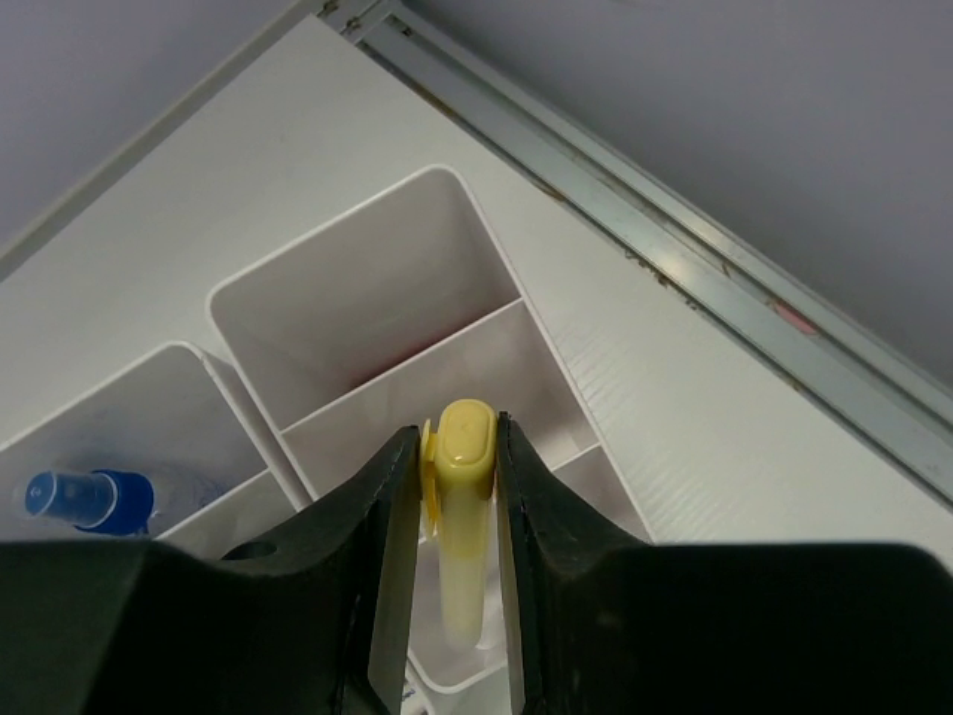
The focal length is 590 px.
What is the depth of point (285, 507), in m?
0.22
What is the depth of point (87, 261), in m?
0.38
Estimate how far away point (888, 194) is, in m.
0.24
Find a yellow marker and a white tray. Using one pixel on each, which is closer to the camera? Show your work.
Yellow marker: pixel (462, 520), depth ≈ 14.0 cm
White tray: pixel (378, 271), depth ≈ 22.1 cm
Compare the depths: 14.0 < 22.1
Answer: yellow marker
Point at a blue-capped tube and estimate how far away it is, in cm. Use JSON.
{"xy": [75, 493], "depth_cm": 19.1}
